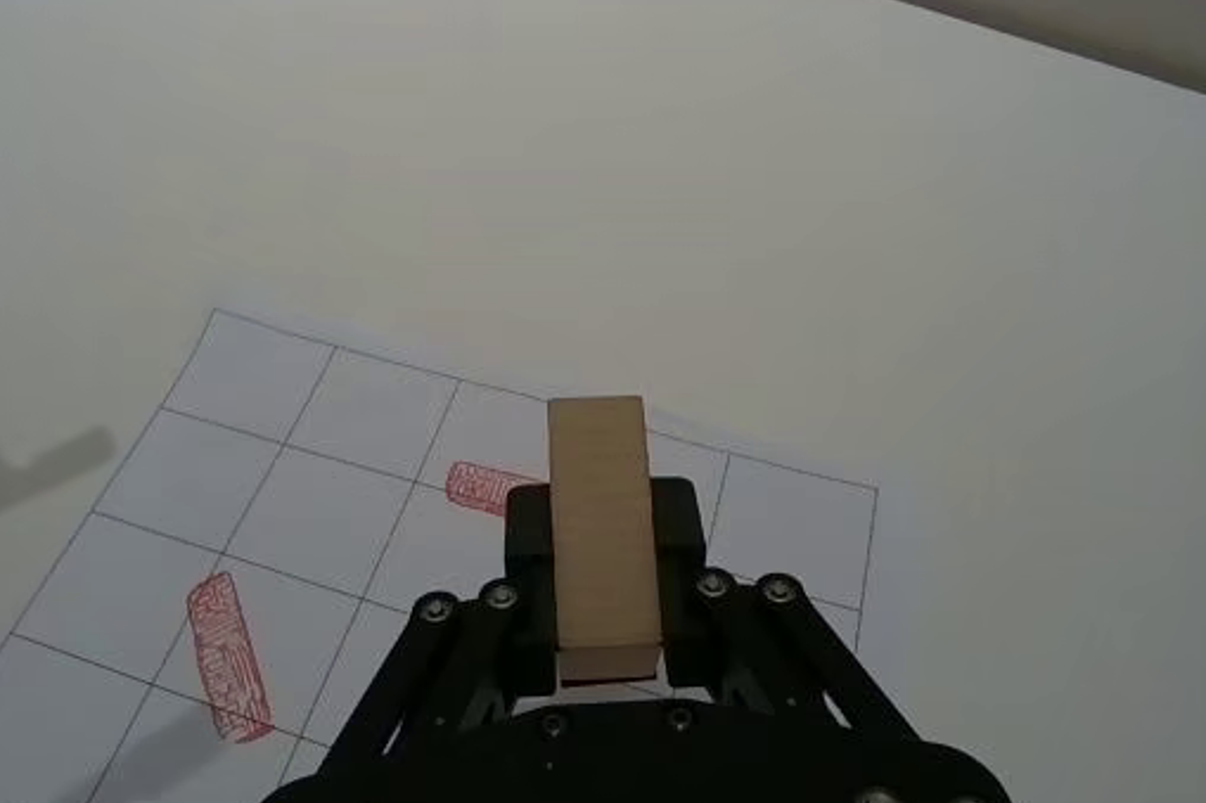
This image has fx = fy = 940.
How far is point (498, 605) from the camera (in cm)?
15.4
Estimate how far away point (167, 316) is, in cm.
28.2
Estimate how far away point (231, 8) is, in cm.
36.6
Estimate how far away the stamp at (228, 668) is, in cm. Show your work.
Real size ≈ 4.0 cm
Edges: (203, 582), (250, 741)
Size in pixels = √((250 - 203)² + (741 - 582)²) = 166 px
Depth = focal length · real size / size in pixels = 940 · 4.0 / 166 = 22.7 cm
